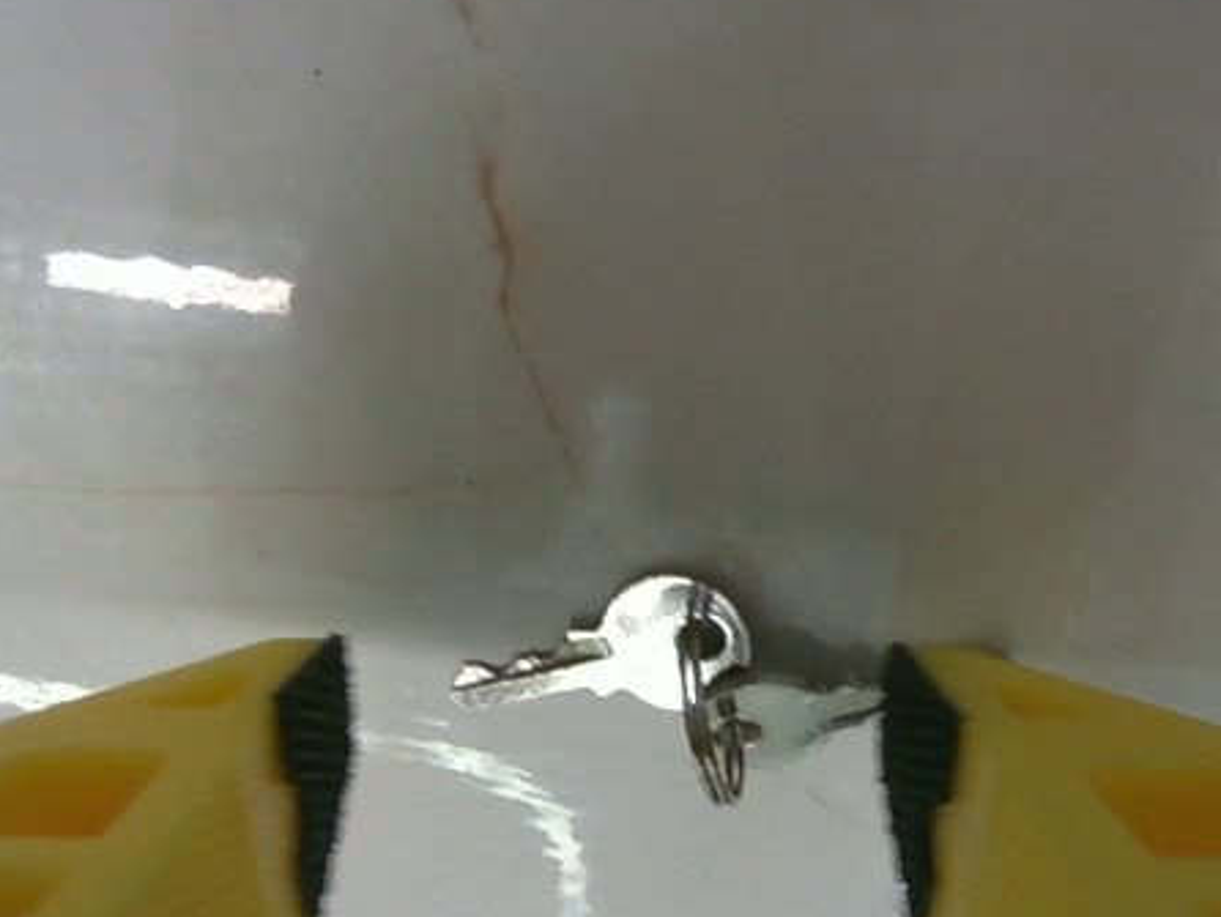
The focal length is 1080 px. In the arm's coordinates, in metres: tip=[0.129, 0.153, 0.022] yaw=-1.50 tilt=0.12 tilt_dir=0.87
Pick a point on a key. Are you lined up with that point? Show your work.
Key: pixel (628, 652)
Going straight down, the gripper lands at: (625, 632)
Gap right in the image: about 0.000 m
Gap up in the image: about -0.002 m
Image right, in the arm's axes = (cos(yaw), sin(yaw)) = (cos(-1.50), sin(-1.50)) = (0.071, -0.997)
Image up, in the arm's axes = (-sin(yaw), cos(yaw)) = (0.997, 0.071)
Move = gap right * image right + gap up * image up = 0.000 * (0.071, -0.997) + (-0.002) * (0.997, 0.071) = (-0.002, 0.000) m
Target = tip + move = (0.129, 0.153) + (-0.002, 0.000) = (0.127, 0.153) m
Distance to move = sqrt((-0.002)^2 + 0.000^2) = 0.002 m
Lined up (within 0.02 m)? 0.002 < 0.02, so yes
